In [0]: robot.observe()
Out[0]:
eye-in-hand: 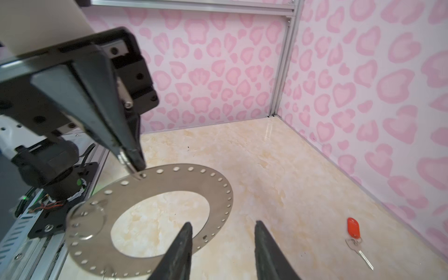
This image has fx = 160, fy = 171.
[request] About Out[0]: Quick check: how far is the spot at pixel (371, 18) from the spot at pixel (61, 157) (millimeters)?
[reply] Approximately 792 millimetres.
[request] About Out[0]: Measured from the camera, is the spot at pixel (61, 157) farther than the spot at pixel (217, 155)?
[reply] no
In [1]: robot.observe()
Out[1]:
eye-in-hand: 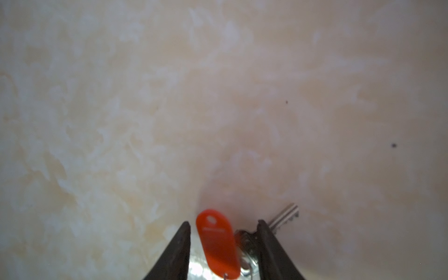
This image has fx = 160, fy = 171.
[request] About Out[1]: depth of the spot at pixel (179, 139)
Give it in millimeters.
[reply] I'd say 106 millimetres.
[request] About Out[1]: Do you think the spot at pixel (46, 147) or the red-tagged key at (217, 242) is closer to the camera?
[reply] I'd say the red-tagged key at (217, 242).
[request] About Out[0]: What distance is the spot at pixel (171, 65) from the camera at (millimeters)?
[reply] It's 606 millimetres away.
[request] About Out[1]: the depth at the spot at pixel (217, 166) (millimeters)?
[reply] Its depth is about 102 millimetres.
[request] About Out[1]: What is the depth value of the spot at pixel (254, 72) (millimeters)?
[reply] About 99 millimetres from the camera.
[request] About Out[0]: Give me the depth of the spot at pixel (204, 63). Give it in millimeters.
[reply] That's 637 millimetres.
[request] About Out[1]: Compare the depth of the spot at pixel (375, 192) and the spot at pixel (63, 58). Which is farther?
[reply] I think the spot at pixel (63, 58).
